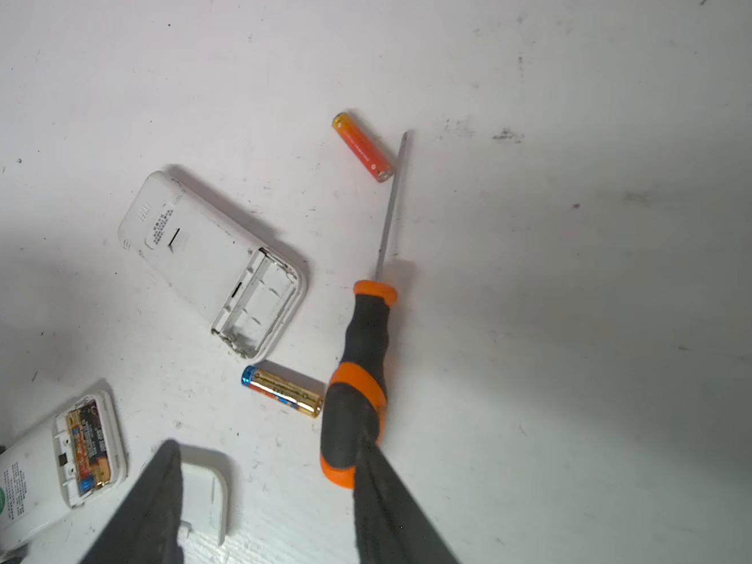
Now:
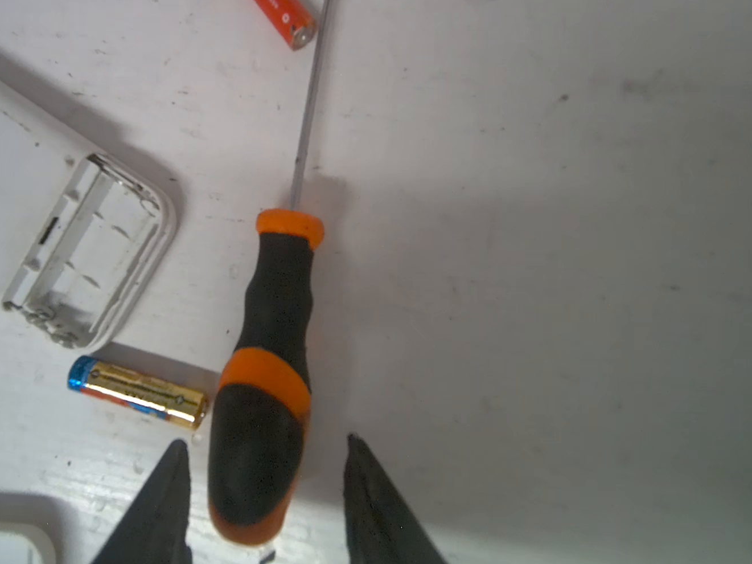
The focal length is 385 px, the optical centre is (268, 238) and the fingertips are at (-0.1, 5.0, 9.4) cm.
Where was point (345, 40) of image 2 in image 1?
[414, 174]
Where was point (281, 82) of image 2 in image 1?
[372, 202]
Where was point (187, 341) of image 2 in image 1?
[310, 362]
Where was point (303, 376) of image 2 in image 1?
[380, 384]
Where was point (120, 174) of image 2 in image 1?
[275, 258]
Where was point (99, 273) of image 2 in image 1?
[261, 316]
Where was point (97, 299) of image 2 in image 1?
[259, 332]
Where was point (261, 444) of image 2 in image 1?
[352, 420]
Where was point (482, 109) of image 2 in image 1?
[512, 215]
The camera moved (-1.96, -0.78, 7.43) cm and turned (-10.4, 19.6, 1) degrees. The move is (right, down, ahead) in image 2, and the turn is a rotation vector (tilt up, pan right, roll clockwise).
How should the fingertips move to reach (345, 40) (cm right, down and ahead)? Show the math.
Match in image 1: (414, 174)
Lens distortion: small
With the camera's turn undone = (414, 174) rotated by (10.4, -19.6, -1) degrees = (277, 104)
Parallax in x = 277 − 345 = -68 px
Pixels from centre = 277 − 268 = 9 px
Depth = (focal length × move right − pixels from centre × move ahead) / parallax = (385 × (-1.96) − 9 × 7.43) / (-68) = (-754.6 − 66.87) / (-68) = -821.47 / (-68) = 12.1 cm
Right of the camera ≈ 2.4 cm
Down from the camera ≈ -5.9 cm
From the fingertips = (right, down, depth) − fingertips = (2.4, -5.9, 12.1) − (-0.1, 5.0, 9.4) = (2.5, -10.9, 2.7) cm
Between the fingers? no
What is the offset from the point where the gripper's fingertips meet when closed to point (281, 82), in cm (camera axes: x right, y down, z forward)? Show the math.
Match in image 1: (372, 202)
Lens distortion: small, but non-square pixels can throw off triangulation
Depth by eye ≈ 12.2 cm
Right of the camera ≈ 0.4 cm
Down from the camera ≈ -4.6 cm
From the fingertips = (right, down, depth) − fingertips = (0.4, -4.6, 12.2) − (-0.1, 5.0, 9.4) = (0.5, -9.6, 2.8) cm
Between the fingers? no
